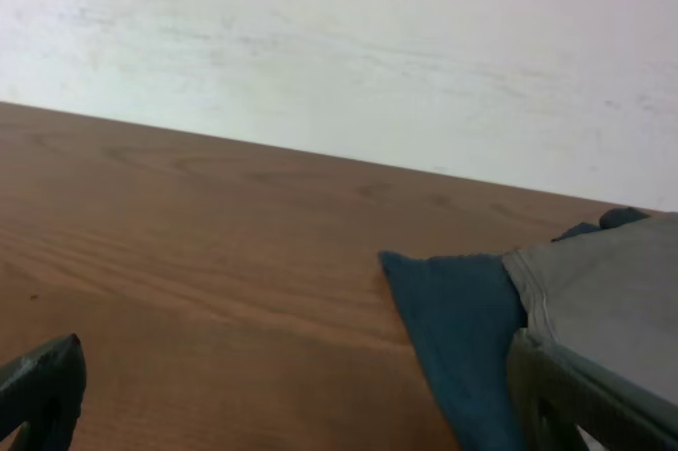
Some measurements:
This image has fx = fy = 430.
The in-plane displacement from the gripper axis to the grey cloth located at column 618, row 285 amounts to 0.261 m right and 0.126 m down.
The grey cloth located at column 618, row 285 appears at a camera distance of 0.342 m.
